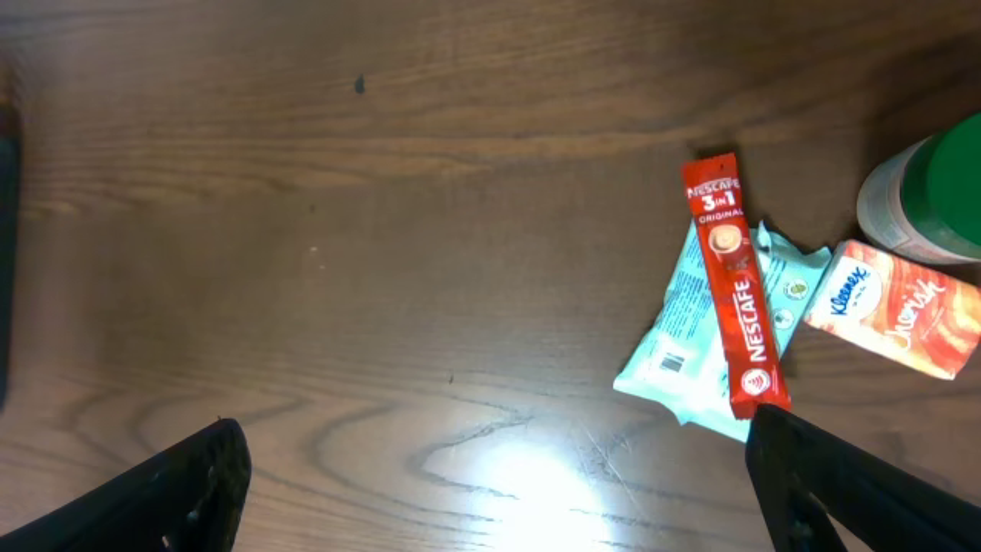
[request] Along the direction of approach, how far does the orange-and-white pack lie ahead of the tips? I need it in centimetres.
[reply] The fingertips would come level with the orange-and-white pack after a forward move of 16.5cm.
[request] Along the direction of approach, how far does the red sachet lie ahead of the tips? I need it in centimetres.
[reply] The fingertips would come level with the red sachet after a forward move of 18.9cm.
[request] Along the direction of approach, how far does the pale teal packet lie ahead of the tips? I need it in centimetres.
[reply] The fingertips would come level with the pale teal packet after a forward move of 18.2cm.
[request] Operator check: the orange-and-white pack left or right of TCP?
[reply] With respect to the fingers, the orange-and-white pack is located on the right.
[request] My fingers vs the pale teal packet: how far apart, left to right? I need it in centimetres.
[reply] The side offset from the fingertips to the pale teal packet works out to 12.4cm to the right.
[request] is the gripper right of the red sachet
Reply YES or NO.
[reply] NO
